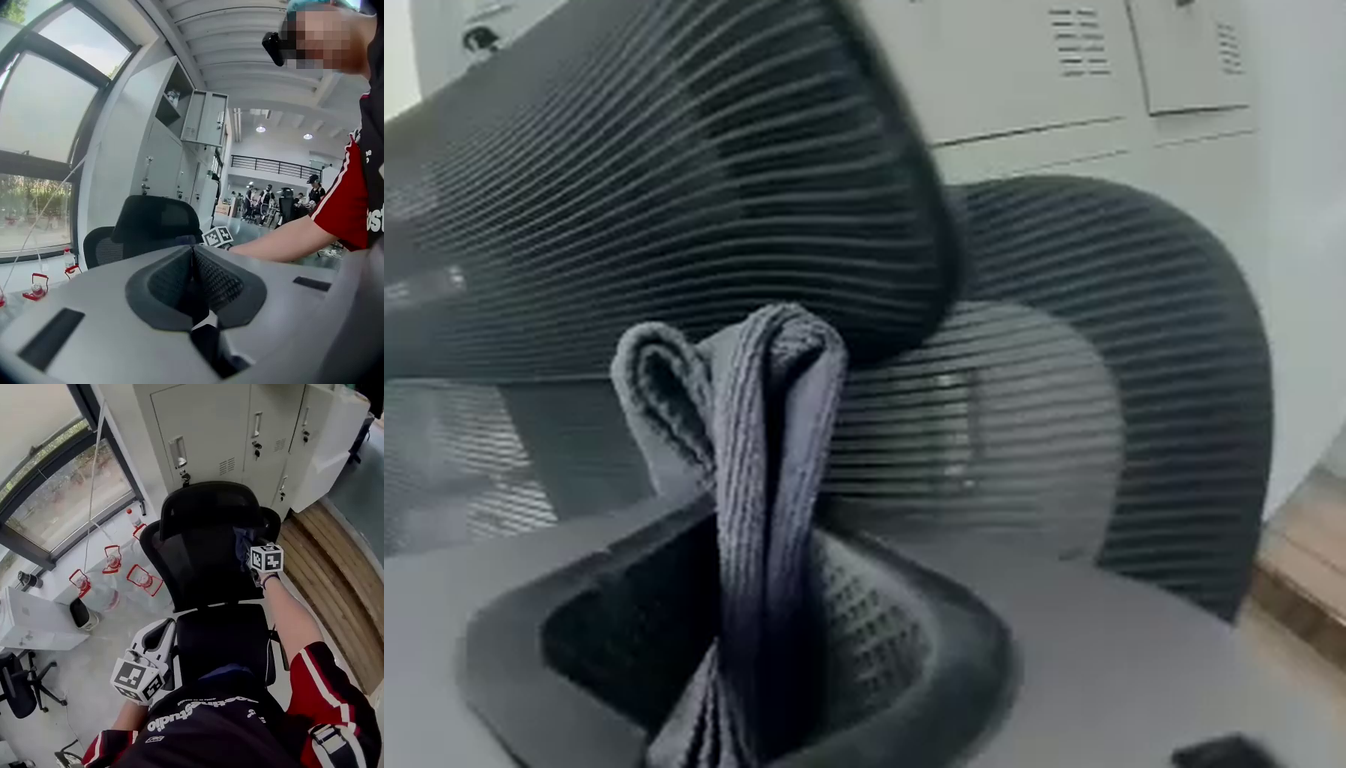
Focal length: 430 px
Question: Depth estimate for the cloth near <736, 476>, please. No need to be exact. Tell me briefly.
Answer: The z-distance from the camera to the cloth near <736, 476> is 0.09m.

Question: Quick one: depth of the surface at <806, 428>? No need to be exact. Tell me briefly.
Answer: The surface at <806, 428> appears at a camera distance of 0.09m.

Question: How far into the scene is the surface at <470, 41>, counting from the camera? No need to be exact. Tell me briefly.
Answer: The distance between the lens and the surface at <470, 41> is 0.15m.

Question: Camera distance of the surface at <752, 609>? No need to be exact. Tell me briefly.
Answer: Measured from the camera, the surface at <752, 609> is 0.09m away.

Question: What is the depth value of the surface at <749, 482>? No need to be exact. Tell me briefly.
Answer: The distance between the lens and the surface at <749, 482> is 0.09m.

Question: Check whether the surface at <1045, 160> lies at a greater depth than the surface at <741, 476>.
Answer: Yes.

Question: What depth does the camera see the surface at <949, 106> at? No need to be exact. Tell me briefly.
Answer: In this image, the depth of the surface at <949, 106> is roughly 0.29m.

